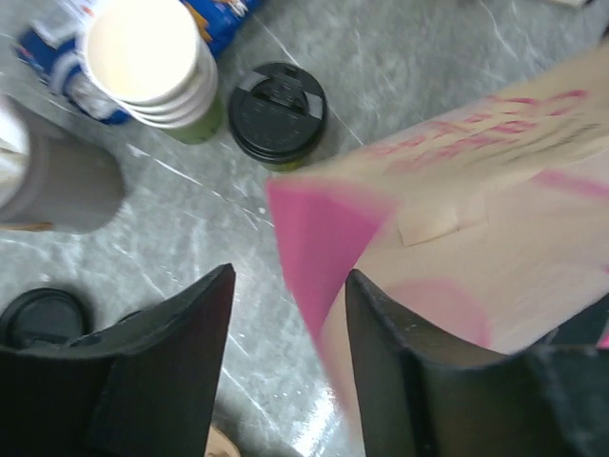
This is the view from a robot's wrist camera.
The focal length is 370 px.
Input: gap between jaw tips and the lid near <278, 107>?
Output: 0.210 metres
